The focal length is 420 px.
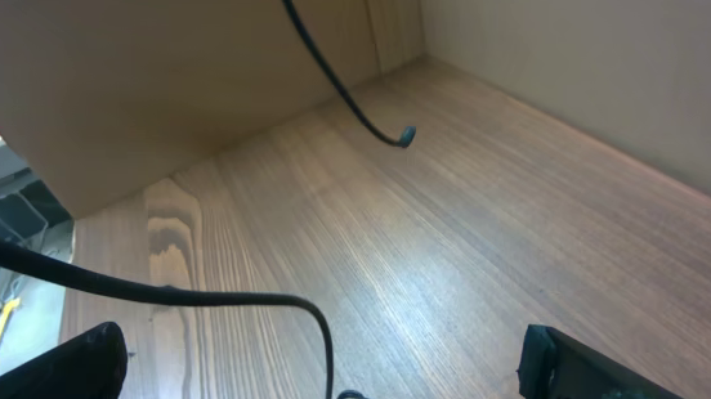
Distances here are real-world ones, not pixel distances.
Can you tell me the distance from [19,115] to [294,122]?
462 mm

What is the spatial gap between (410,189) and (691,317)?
33.4 cm

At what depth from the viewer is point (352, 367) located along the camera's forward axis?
440mm

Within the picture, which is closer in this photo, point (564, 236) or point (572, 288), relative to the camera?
point (572, 288)

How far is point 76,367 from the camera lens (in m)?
0.073

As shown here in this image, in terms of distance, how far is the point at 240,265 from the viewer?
1.910ft

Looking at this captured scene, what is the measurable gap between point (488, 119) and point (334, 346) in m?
0.440

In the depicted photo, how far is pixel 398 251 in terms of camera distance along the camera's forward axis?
536 mm

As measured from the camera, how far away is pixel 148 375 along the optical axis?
0.488m

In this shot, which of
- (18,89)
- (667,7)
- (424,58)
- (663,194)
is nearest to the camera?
(667,7)

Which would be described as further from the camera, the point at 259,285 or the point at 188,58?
the point at 188,58

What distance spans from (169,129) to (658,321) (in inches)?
29.71

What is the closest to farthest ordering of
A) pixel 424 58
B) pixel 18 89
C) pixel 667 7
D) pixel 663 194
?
pixel 667 7
pixel 663 194
pixel 18 89
pixel 424 58

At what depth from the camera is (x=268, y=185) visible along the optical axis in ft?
2.302

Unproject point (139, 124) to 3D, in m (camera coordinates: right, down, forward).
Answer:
(-0.387, -0.135, 0.721)

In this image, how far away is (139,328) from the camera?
0.542 meters

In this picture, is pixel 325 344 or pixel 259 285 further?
pixel 259 285

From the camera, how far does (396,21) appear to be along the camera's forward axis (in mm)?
827

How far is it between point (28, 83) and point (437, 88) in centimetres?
68.5

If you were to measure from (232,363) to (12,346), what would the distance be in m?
1.853

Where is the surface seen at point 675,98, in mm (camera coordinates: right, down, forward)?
(352, -112, 478)

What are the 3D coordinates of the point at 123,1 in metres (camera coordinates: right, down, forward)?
(-0.356, -0.303, 0.608)

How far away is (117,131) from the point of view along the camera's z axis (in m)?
0.711
